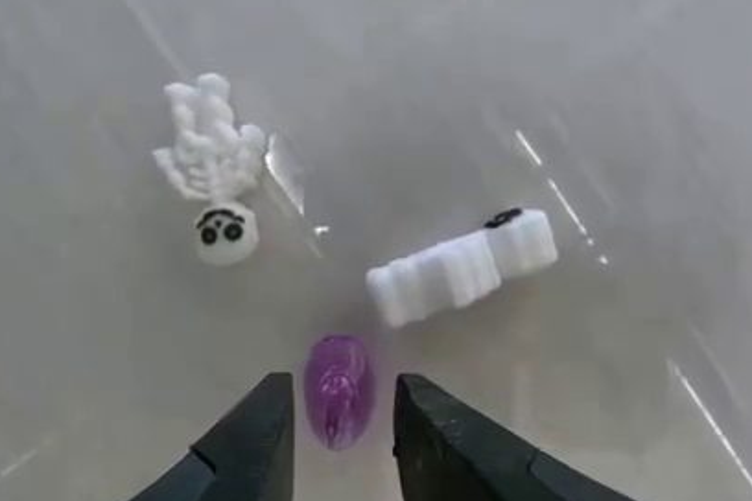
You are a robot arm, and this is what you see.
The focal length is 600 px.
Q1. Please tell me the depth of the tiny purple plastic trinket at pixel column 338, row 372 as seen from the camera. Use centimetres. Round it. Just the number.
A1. 12

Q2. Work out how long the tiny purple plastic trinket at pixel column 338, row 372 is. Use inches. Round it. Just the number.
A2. 1

